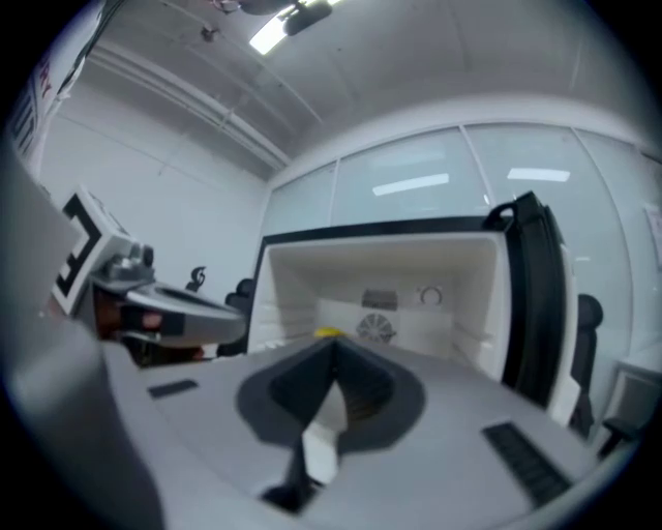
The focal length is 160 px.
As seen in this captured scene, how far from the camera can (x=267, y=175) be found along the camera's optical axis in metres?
1.984

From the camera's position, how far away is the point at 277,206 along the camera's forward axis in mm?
1679

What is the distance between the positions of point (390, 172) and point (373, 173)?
0.419 ft

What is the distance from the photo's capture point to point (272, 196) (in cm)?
183.5

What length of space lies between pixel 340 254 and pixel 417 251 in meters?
0.117

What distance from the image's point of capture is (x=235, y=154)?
5.089ft

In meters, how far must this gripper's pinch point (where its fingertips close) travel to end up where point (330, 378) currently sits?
0.034

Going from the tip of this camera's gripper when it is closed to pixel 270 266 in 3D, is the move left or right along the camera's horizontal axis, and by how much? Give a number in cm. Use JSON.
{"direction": "left", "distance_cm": 11.8}

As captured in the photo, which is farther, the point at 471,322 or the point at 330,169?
the point at 330,169

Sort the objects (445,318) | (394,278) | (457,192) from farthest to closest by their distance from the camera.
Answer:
(457,192) > (394,278) > (445,318)

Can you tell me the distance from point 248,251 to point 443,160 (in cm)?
199.7

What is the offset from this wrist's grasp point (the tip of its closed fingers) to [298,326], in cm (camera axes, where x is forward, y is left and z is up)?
(25.5, 7.9, -11.1)

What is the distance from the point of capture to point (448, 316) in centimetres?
26.9

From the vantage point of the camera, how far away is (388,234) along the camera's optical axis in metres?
0.180

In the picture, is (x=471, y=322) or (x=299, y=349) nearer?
(x=299, y=349)

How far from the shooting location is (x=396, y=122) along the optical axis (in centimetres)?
104.3

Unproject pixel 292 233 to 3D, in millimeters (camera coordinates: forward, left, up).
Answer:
(264, 72, 47)

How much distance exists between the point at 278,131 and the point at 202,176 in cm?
130.6

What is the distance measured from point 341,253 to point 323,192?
3.927 feet

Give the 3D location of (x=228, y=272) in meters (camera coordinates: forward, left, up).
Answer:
(1.472, 1.119, -0.134)

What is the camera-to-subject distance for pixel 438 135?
0.812 meters

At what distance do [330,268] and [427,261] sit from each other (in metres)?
0.217

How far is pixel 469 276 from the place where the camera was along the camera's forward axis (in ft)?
0.611

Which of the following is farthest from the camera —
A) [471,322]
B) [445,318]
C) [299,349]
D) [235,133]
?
[235,133]

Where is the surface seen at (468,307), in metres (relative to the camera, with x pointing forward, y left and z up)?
(0.184, -0.201, -0.071)

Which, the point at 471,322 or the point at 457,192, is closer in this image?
the point at 471,322

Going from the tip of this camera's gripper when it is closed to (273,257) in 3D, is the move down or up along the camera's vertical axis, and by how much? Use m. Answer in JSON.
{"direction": "up", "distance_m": 0.059}
